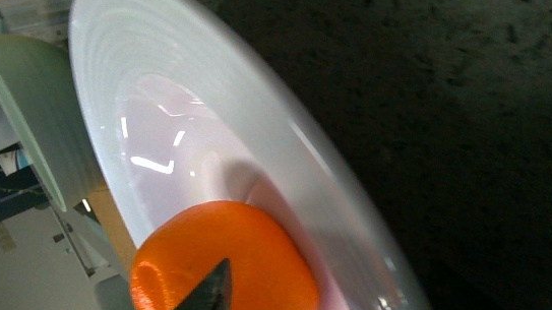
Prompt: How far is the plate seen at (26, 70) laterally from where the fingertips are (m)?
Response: 0.170 m to the left

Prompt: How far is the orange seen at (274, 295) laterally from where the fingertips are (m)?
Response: 0.012 m to the left

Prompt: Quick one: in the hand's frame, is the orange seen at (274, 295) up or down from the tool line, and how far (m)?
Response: 0.025 m down

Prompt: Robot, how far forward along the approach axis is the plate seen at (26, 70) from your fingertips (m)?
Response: 0.171 m

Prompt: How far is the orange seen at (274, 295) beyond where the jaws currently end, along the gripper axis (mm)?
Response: 15 mm

